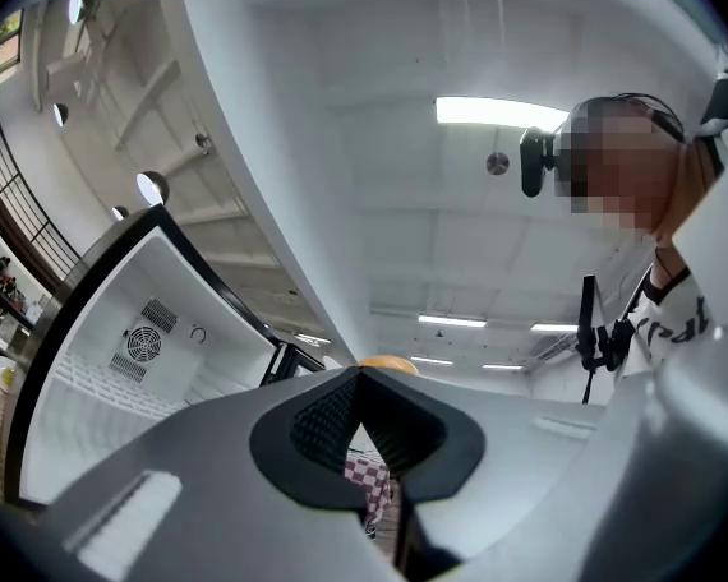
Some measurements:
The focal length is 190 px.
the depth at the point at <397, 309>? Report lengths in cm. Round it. 469 cm
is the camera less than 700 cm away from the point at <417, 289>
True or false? True
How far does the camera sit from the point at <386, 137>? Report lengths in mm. 1868 mm
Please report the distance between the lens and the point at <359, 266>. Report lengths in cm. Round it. 352 cm
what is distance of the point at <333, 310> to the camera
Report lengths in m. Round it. 2.69 m
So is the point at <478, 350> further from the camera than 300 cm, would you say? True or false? True
